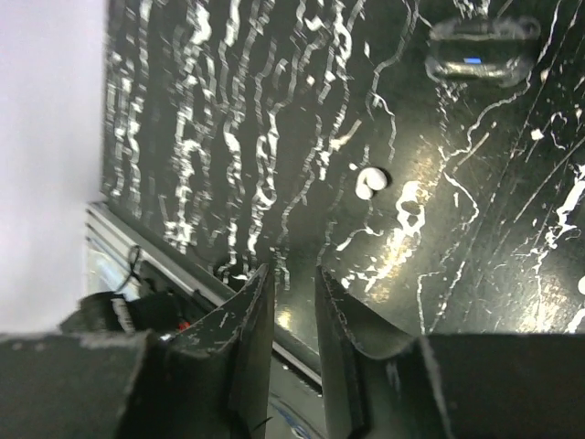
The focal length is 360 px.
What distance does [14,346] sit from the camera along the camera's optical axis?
33mm

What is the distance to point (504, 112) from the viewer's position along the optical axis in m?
0.238

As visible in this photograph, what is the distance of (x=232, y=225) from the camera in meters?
0.428

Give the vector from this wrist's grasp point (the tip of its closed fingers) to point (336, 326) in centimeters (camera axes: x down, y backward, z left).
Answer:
(0.6, 5.9, -1.2)

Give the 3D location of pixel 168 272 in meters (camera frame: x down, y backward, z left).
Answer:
(0.072, -0.525, 0.187)

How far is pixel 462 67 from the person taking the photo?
0.750 ft

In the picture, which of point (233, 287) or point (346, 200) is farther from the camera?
point (233, 287)

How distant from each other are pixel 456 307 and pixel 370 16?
24.1cm

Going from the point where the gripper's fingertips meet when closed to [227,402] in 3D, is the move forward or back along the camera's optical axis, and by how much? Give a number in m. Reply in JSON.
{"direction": "back", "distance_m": 0.082}

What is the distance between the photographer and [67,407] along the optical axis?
0.098 feet

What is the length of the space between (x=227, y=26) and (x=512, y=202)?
33.0 centimetres

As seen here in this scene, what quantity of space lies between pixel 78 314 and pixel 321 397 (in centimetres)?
29.3

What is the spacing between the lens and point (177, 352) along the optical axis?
4.1 centimetres

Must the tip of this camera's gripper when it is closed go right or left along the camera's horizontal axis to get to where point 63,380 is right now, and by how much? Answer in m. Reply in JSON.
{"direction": "left", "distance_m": 0.019}

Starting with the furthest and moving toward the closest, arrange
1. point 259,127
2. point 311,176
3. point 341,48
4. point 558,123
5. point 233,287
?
1. point 233,287
2. point 259,127
3. point 311,176
4. point 341,48
5. point 558,123

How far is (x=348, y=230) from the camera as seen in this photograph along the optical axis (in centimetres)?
32.8

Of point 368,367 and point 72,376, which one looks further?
point 368,367

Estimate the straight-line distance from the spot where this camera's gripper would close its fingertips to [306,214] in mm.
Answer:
209

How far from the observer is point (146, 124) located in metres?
0.512

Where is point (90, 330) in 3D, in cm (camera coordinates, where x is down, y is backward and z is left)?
(12.4, -40.9, 23.8)

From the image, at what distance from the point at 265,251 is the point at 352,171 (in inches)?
5.52

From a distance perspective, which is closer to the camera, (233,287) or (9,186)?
(233,287)

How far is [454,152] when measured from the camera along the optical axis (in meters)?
0.261

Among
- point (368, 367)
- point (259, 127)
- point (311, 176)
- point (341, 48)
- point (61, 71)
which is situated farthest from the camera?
point (61, 71)

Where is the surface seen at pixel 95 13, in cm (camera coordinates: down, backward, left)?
(-32.4, -54.6, 30.9)

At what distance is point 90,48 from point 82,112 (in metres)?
0.105

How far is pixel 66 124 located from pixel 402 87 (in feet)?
1.862
